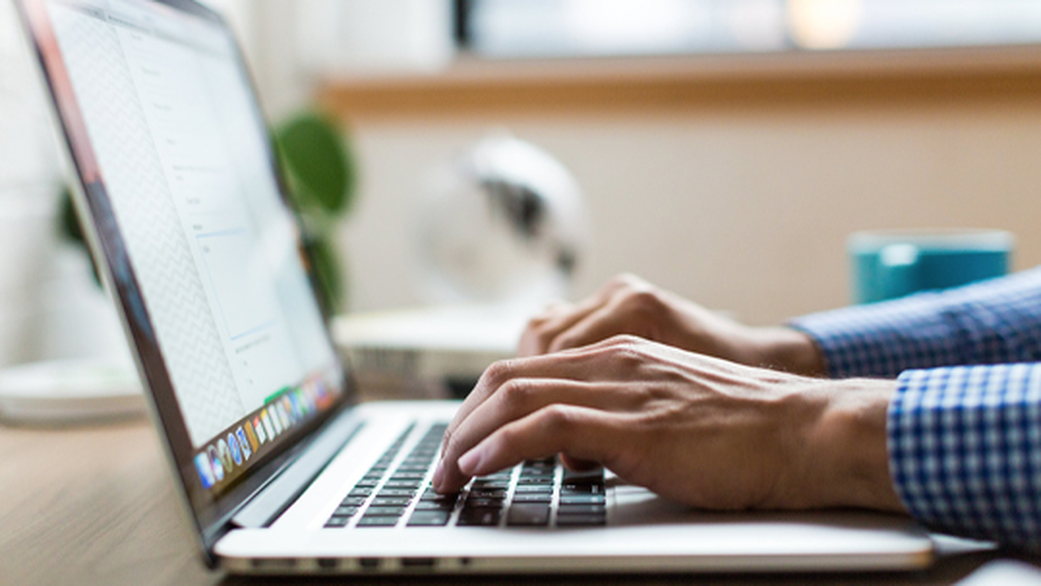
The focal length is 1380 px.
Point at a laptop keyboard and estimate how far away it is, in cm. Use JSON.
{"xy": [476, 499], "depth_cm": 49.3}
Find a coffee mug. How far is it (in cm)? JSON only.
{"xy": [923, 260], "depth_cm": 80.9}
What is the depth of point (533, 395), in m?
0.499
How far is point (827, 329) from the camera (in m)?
0.713
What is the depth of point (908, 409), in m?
0.482
